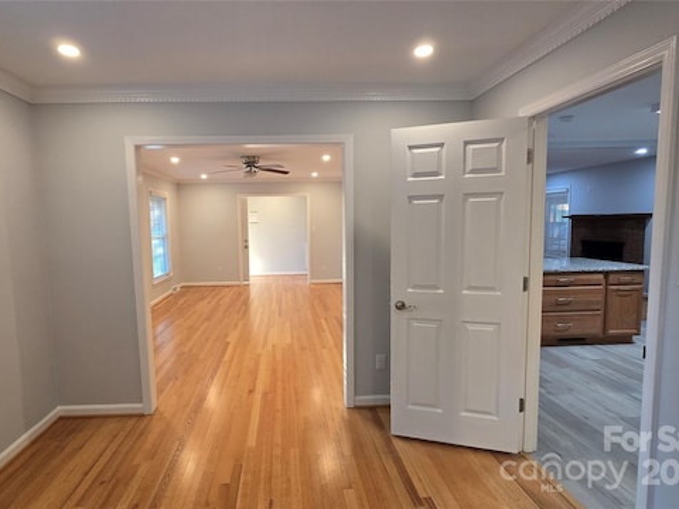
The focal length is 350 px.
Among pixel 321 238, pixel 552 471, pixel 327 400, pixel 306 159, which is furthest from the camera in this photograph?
pixel 321 238

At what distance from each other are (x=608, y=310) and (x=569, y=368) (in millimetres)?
1129

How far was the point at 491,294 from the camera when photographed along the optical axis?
7.41 feet

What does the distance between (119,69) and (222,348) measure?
299 centimetres

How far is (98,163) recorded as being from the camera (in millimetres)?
2334

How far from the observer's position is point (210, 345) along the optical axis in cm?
407

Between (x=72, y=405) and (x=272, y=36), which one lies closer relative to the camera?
(x=272, y=36)

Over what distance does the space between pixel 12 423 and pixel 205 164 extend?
4.43 m

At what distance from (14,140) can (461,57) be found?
292 cm

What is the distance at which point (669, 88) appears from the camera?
1.44 meters

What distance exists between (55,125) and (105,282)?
1.18 m

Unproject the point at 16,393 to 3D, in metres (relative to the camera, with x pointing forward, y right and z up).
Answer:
(2.04, -2.13, -0.92)

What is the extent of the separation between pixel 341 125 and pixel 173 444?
2.54m

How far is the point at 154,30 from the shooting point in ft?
5.46

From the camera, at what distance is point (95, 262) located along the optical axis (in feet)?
7.86

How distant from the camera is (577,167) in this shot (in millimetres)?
7180

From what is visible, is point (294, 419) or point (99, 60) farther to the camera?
point (294, 419)

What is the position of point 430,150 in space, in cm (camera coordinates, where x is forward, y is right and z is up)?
(226, 54, 64)

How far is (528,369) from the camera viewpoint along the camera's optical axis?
2.31 m

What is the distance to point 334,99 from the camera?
2.59m

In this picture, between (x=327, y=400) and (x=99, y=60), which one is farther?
(x=327, y=400)

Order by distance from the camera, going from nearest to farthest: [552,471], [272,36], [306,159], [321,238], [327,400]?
[272,36]
[552,471]
[327,400]
[306,159]
[321,238]

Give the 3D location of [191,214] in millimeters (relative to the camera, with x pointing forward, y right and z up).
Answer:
(7608, -3416, 916)
